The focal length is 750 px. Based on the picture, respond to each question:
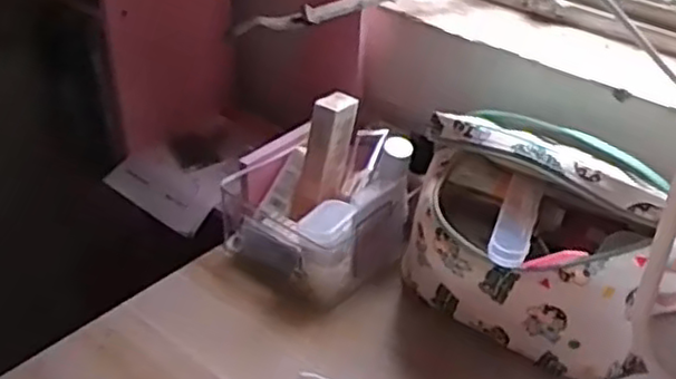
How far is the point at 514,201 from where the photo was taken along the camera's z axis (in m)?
0.621

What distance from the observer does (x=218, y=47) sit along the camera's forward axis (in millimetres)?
891

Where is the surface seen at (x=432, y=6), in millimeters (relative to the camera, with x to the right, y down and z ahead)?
(102, -199, 809)

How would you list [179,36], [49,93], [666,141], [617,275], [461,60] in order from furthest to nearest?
[49,93] → [179,36] → [461,60] → [666,141] → [617,275]

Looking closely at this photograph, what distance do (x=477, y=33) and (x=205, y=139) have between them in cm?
33.0

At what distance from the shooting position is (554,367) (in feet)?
2.007

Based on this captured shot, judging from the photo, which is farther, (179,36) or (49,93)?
(49,93)

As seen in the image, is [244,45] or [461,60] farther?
[244,45]

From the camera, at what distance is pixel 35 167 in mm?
1119

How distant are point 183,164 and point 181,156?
1.6cm

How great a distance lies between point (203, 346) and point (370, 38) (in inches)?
14.36

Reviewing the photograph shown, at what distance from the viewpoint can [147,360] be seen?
2.009 ft

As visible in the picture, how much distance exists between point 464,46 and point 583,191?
245 millimetres

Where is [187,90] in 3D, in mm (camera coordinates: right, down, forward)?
(-177, -116, 892)

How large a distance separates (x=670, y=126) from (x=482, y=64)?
0.637 ft

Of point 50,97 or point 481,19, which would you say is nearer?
point 481,19

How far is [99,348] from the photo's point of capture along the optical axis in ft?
2.051

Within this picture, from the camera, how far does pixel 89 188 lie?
1206 millimetres

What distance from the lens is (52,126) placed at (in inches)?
42.58

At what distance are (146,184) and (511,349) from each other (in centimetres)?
43.9

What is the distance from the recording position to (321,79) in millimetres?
943

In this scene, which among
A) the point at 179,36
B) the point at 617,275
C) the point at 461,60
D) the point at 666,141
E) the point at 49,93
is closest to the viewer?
the point at 617,275

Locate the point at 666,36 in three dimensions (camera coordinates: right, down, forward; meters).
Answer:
(0.315, -0.147, 0.708)
